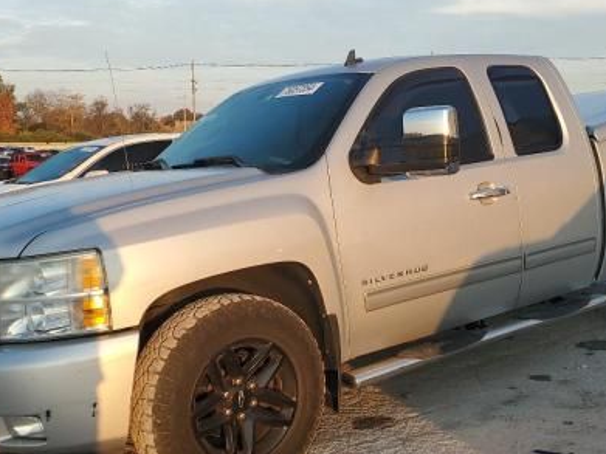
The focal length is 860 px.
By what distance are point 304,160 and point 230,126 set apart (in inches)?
36.7

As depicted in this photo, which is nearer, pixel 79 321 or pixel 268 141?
pixel 79 321

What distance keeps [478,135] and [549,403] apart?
1548mm

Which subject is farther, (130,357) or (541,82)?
(541,82)

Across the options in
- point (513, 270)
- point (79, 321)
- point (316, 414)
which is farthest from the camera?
point (513, 270)

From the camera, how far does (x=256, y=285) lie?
3.87 m

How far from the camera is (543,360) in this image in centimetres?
562

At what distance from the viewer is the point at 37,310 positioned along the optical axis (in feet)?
10.7

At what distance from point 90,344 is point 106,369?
110mm

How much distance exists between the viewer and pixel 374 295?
4.14 metres

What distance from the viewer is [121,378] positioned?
3293 mm

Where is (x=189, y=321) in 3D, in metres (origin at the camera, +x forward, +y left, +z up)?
(3.47, 0.45, -0.38)

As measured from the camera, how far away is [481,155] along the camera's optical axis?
4.73 metres

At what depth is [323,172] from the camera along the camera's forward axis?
403cm

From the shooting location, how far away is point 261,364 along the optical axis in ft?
12.1

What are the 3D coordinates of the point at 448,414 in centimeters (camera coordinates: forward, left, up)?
(466, -80, -102)

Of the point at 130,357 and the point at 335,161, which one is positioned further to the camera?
the point at 335,161

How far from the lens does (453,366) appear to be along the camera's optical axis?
5576 mm

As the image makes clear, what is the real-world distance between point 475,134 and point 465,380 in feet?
5.07

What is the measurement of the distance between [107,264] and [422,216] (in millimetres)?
1692

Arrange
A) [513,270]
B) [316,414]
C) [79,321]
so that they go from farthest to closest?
[513,270], [316,414], [79,321]

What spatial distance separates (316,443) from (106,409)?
140 centimetres

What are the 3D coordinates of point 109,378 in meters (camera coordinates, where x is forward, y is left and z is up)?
(3.26, 0.73, -0.57)
